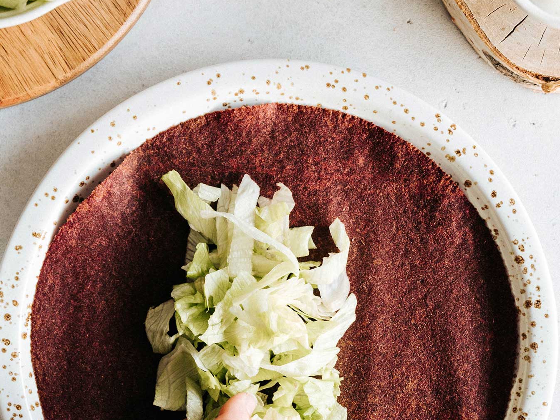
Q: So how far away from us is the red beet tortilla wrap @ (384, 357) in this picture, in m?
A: 0.498 metres
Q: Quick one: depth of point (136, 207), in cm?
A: 48.4 centimetres
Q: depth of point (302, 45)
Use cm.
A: 50.2 centimetres
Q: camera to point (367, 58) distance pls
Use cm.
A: 50.3 centimetres
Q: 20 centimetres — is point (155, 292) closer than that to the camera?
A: no
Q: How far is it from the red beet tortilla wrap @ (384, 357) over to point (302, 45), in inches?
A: 6.5 inches
